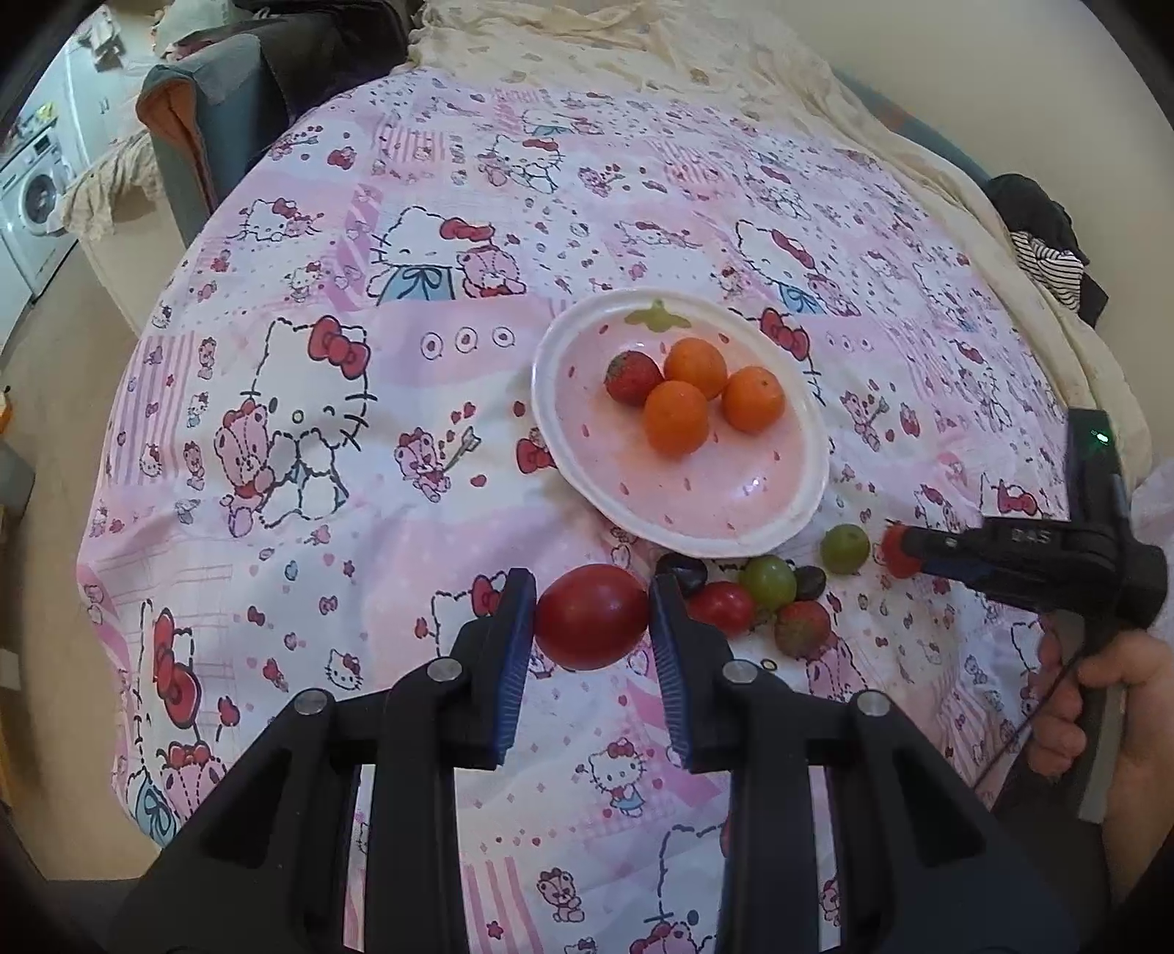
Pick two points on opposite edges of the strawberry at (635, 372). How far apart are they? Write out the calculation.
True size ≈ 3.4 cm
Edge pixels: (613, 400), (648, 356)
Size in the image = √((648 − 613)² + (400 − 356)²) = 56 px
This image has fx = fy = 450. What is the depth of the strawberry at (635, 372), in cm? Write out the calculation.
Distance = focal length × true size ÷ size in the image = 450 × 3.4 ÷ 56 = 27.3 cm
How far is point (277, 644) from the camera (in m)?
0.151
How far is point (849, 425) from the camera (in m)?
0.309
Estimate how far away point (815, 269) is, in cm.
39.0
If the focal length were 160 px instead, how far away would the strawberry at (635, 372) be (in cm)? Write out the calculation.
Distance = focal length × true size ÷ size in the image = 160 × 3.4 ÷ 56 = 9.7 cm
